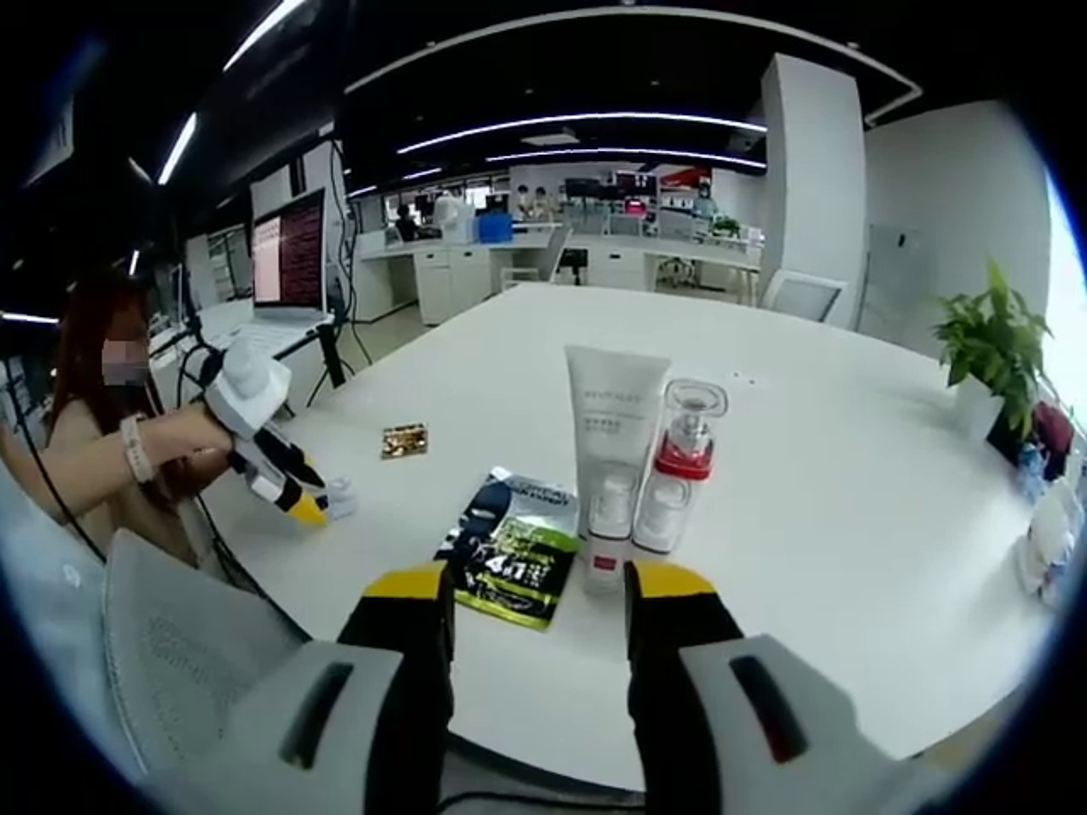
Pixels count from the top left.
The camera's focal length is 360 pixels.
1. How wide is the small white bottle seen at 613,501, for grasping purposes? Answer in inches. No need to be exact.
roughly 1 inch
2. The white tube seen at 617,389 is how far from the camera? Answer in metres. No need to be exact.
I'd estimate 0.20 metres.
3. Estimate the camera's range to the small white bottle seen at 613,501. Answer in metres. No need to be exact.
I'd say 0.20 metres.
